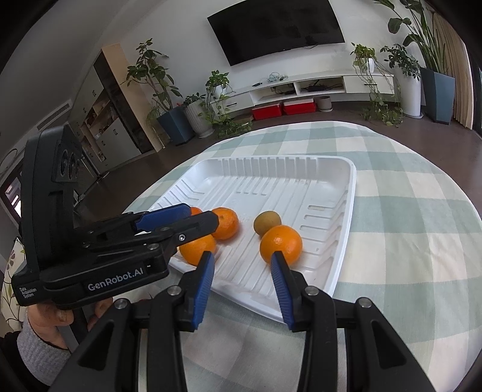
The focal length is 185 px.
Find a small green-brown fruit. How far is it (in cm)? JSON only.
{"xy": [267, 222], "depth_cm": 17.9}
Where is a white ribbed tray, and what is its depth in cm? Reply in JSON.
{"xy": [351, 196], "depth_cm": 15.4}
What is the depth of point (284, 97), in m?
1.681
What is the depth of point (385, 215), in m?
0.153
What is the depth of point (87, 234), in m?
0.116
